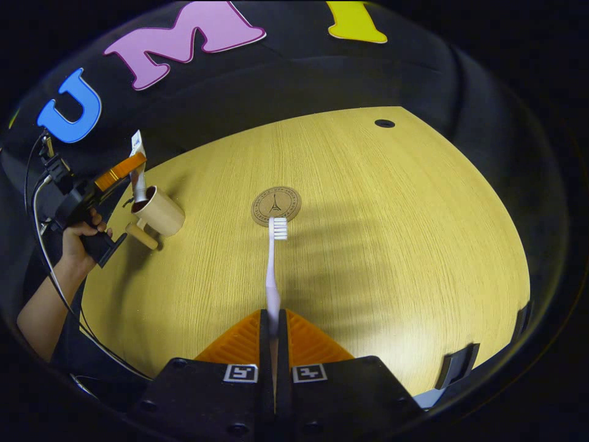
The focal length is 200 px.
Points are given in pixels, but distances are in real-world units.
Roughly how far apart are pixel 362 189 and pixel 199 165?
1.492 feet

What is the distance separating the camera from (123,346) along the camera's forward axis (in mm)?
207

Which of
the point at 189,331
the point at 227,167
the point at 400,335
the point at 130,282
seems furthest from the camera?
the point at 227,167

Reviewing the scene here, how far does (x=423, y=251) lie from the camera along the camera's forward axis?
0.24 m

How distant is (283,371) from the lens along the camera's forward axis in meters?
0.06

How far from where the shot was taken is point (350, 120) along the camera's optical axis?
19.19 inches

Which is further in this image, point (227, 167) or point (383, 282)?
point (227, 167)

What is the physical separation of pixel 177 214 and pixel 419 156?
54.4 cm

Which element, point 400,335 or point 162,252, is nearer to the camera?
point 400,335

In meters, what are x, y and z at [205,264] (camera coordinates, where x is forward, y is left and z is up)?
(0.302, 0.148, -0.083)

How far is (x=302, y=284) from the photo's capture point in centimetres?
25.2

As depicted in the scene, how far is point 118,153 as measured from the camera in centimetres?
45.8

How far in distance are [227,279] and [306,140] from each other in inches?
15.77

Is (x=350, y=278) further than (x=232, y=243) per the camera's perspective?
No

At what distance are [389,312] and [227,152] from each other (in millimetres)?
567

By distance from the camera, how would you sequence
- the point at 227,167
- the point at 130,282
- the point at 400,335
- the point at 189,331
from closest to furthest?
the point at 400,335 → the point at 189,331 → the point at 130,282 → the point at 227,167

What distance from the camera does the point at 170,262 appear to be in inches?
12.61

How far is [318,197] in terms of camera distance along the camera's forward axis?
33.9 cm

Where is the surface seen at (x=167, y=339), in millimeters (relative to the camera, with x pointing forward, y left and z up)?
(221, 203, -228)

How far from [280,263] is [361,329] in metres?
0.15

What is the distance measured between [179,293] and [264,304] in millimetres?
159

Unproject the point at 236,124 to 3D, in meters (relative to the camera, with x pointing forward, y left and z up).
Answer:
(0.527, 0.168, 0.341)

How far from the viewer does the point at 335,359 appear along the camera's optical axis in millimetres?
73
